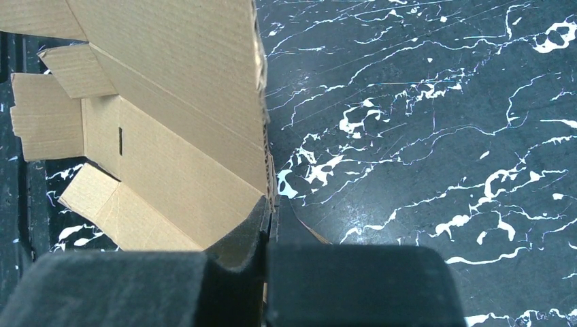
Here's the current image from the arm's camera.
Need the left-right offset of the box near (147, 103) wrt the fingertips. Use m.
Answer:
left by 0.096 metres
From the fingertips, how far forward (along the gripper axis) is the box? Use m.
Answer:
0.094 metres
